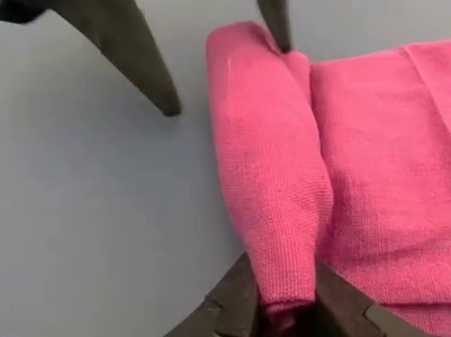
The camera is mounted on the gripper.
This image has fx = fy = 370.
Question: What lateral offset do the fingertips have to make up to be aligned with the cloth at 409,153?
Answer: 43 mm right.

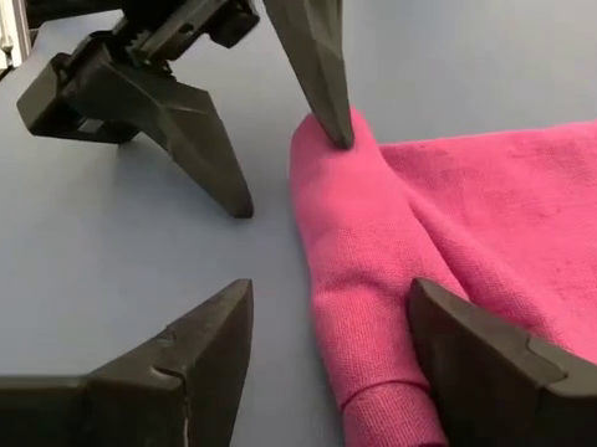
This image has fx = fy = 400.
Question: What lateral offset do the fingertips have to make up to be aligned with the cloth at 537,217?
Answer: 82 mm right.

